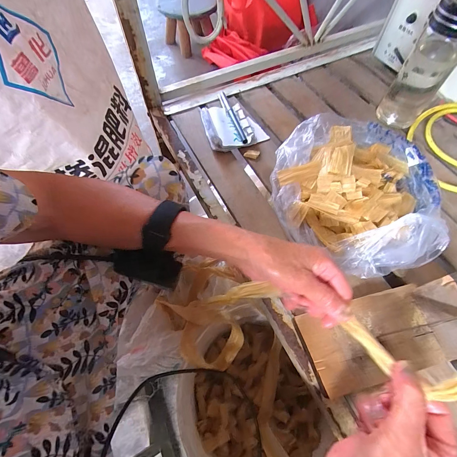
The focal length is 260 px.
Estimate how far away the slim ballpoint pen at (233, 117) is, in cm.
47.5
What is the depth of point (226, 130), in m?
0.454
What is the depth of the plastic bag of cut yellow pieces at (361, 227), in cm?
37.4
